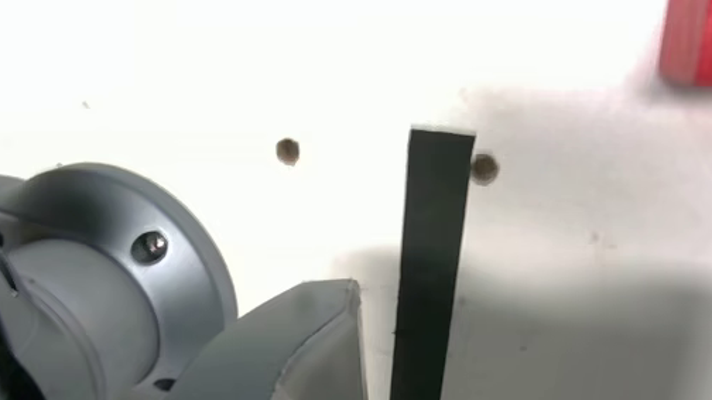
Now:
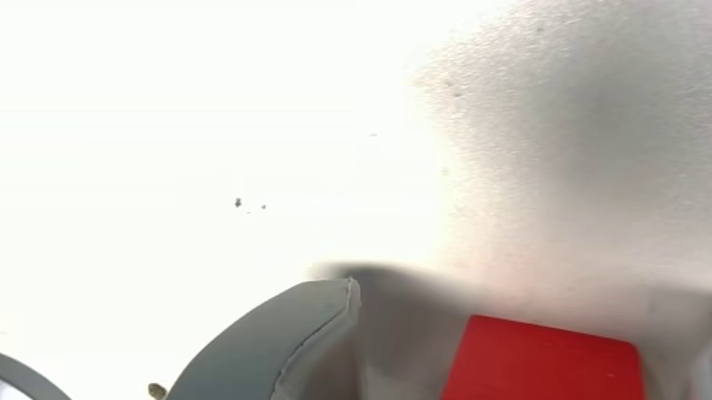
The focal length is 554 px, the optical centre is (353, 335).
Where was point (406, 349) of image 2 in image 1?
out of view
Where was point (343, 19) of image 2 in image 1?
out of view
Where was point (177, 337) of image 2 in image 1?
[319, 56]
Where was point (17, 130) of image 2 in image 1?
out of view
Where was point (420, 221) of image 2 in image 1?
out of view
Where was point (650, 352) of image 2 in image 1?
out of view
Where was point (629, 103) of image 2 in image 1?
out of view
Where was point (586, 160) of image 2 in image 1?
out of view
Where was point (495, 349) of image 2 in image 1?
out of view
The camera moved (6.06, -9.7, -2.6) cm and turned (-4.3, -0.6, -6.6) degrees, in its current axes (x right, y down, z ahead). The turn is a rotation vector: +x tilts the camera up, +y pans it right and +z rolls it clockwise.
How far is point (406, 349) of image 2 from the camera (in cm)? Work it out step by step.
In image 1: out of view, so can't triangulate
Depth by eye ≈ 15.5 cm
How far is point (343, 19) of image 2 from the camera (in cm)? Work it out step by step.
In image 1: out of view, so can't triangulate
Depth by eye ≈ 11.7 cm
